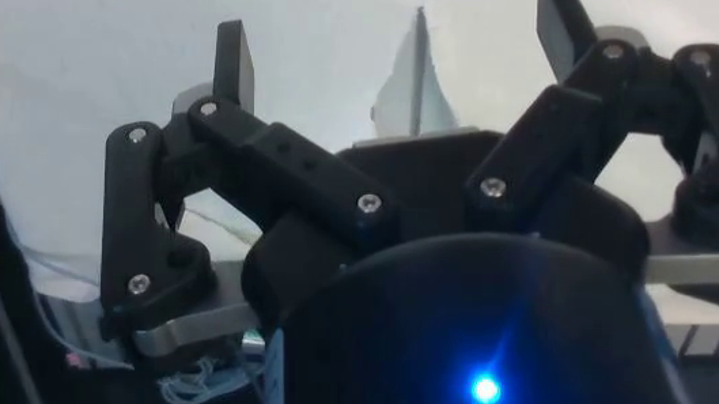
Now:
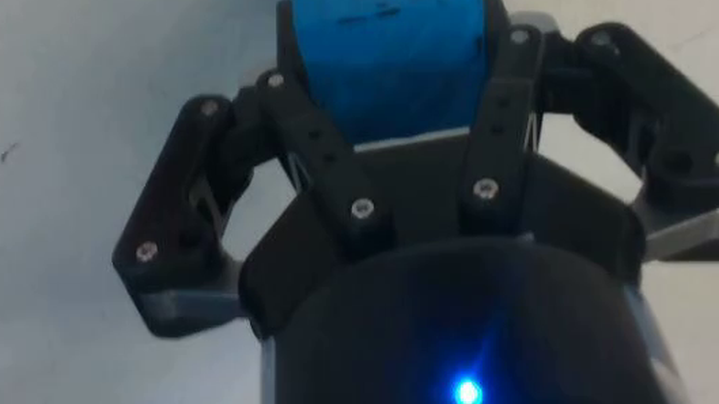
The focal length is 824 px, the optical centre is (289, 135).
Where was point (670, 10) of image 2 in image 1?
out of view
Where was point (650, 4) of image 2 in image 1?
out of view
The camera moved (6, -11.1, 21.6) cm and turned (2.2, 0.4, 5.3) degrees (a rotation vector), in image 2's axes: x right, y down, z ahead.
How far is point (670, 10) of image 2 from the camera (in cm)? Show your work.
Match in image 1: out of view, so can't triangulate
Estimated depth ~ 33.7 cm
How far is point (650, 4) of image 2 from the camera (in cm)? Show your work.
Match in image 1: out of view, so can't triangulate
Estimated depth ~ 33.5 cm
